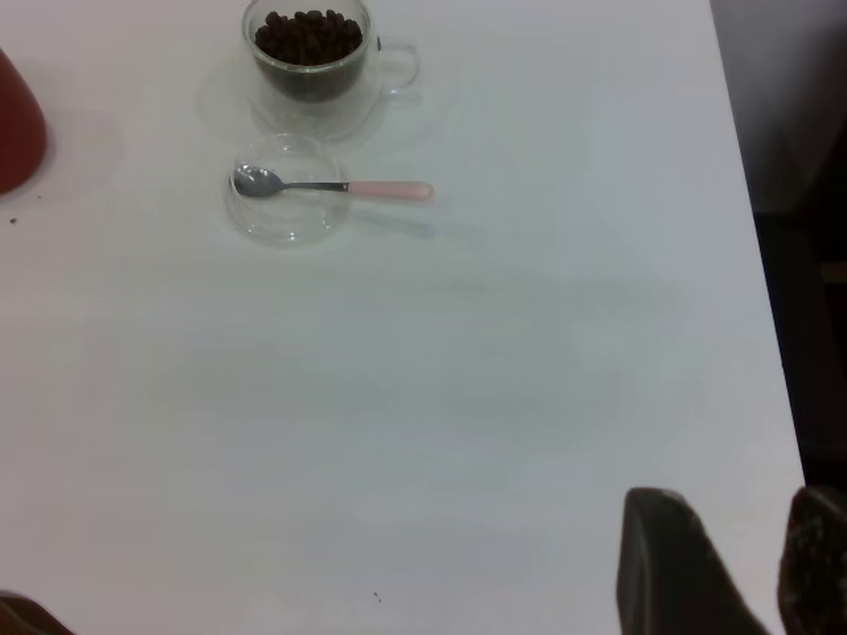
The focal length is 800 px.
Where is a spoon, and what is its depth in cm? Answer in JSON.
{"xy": [254, 181], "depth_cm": 55.8}
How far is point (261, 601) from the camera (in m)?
0.433
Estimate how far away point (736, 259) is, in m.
0.549
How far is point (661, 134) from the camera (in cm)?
59.8
